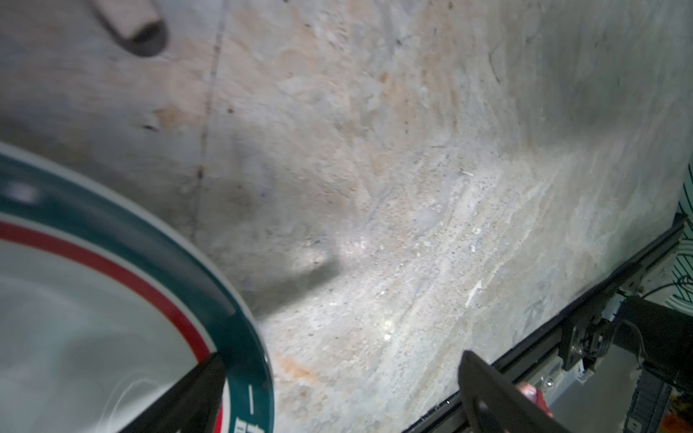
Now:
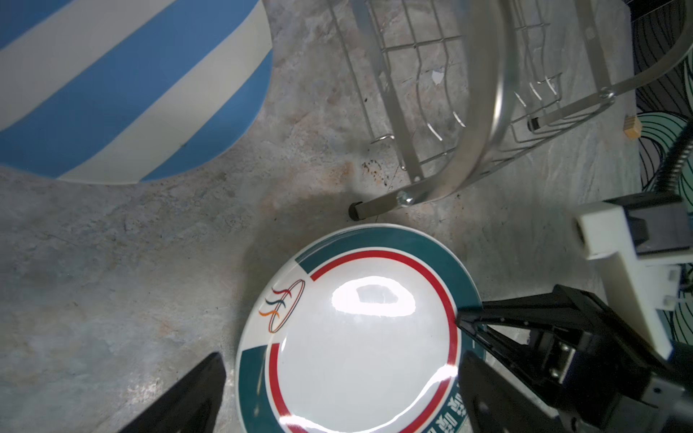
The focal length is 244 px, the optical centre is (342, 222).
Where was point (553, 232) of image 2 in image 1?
[609, 52]
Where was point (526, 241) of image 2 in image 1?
[564, 75]
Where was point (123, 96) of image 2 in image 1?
out of view
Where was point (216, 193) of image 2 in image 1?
out of view
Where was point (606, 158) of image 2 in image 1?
out of view
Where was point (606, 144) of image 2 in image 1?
out of view
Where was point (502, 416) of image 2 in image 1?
on the gripper
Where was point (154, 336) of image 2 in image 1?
out of view
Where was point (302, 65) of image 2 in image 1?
out of view
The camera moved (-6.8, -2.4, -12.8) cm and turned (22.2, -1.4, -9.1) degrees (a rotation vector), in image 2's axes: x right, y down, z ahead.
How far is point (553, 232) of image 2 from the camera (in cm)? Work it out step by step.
Match in image 1: (609, 52)
Lens distortion: small, but non-square pixels can throw off triangulation
Depth ~ 35.4 cm
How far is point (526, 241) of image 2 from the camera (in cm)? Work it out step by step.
Match in image 1: (564, 75)
Lens distortion: small, but non-square pixels can throw off triangulation
Depth ~ 32.7 cm
